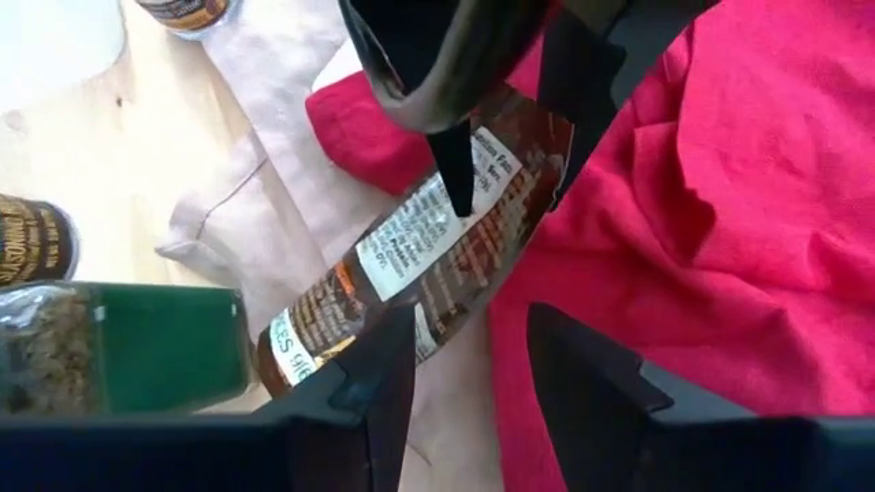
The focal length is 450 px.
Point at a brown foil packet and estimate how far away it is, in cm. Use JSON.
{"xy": [429, 260], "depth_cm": 12.7}
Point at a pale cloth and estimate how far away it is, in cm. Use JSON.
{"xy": [268, 223], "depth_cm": 18.2}
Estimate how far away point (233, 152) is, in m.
0.192
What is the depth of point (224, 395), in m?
0.161
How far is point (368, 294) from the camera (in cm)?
13.1
